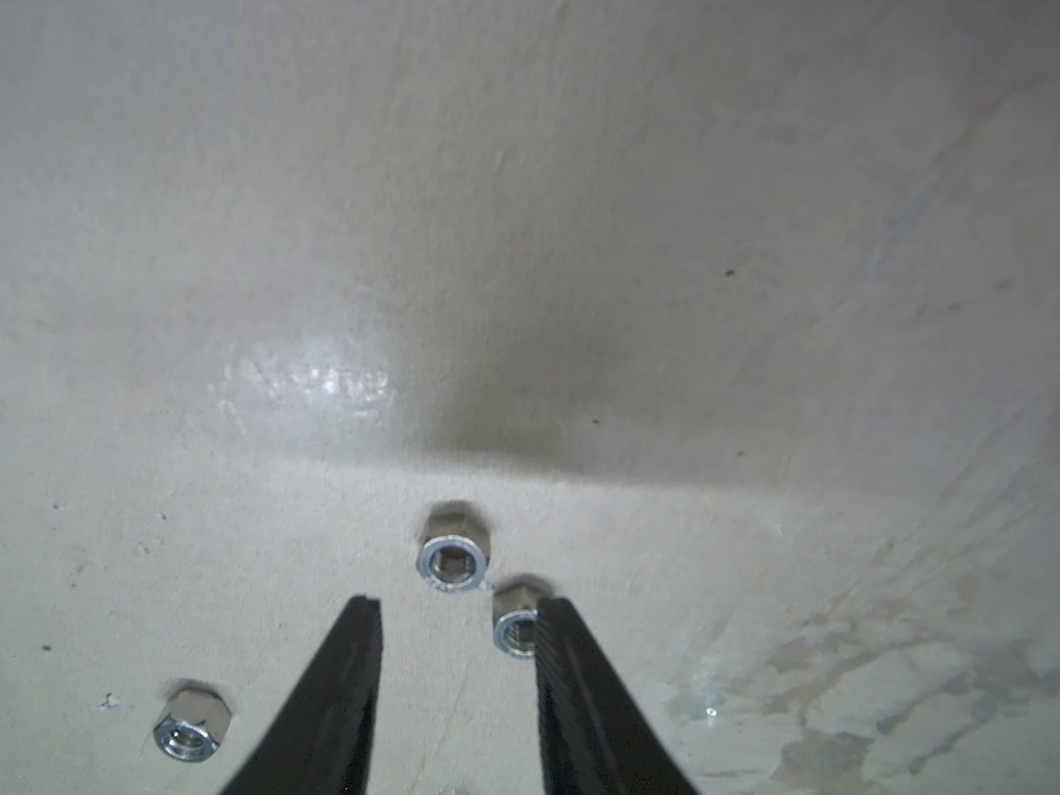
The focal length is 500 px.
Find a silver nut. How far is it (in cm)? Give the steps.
Pixel: (193, 725)
Edge pixels: (175, 758), (210, 693)
Size in pixels = √((210 − 175)² + (758 − 693)²) = 74 px
Real size ≈ 2.3 cm
Distance = focal length × real size ÷ size in pixels = 500 × 2.3 ÷ 74 = 15.5 cm
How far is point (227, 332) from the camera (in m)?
0.113
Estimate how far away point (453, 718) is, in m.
0.155
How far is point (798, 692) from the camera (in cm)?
14.3
